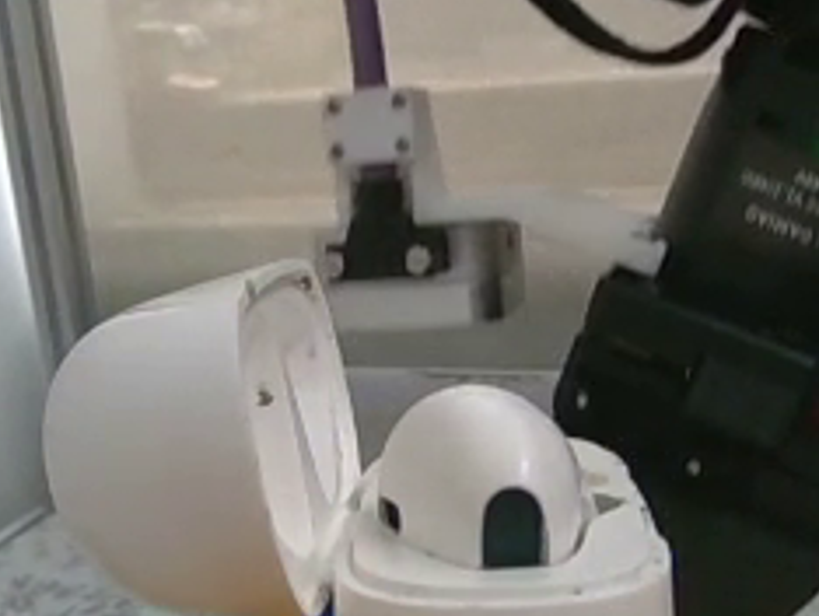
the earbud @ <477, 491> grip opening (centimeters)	1.3
